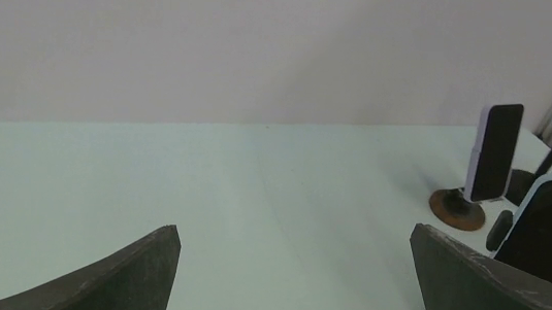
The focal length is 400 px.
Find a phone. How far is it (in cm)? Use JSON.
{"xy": [488, 175], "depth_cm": 58.2}
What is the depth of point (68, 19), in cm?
56.0
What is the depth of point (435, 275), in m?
0.12
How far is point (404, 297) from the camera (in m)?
0.51
